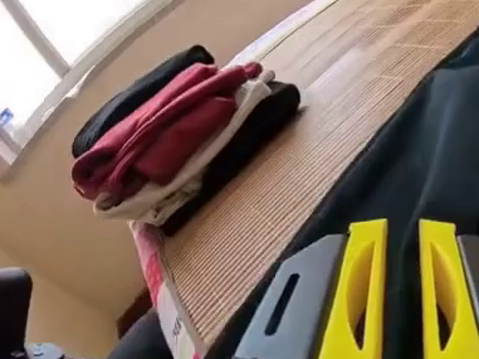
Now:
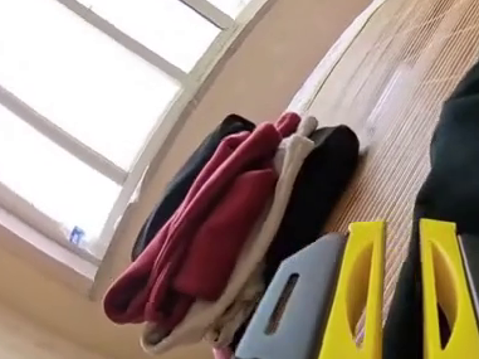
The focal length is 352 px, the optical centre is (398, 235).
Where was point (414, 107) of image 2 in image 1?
[347, 90]
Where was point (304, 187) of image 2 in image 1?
[251, 122]
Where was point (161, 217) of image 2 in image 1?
[122, 111]
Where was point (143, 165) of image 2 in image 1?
[88, 64]
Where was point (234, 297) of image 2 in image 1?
[177, 188]
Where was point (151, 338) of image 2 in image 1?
[103, 204]
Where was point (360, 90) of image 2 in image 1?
[312, 59]
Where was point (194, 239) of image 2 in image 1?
[160, 136]
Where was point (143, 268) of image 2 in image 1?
[112, 147]
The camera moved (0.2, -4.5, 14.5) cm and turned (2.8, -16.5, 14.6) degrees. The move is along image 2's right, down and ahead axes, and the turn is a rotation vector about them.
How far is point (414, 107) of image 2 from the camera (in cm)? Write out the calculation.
Match in image 1: (347, 90)
Lens distortion: too large to triangulate
Depth ≈ 36.7 cm
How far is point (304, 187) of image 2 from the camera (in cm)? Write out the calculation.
Match in image 1: (251, 122)
Lens distortion: too large to triangulate
Depth ≈ 37.2 cm
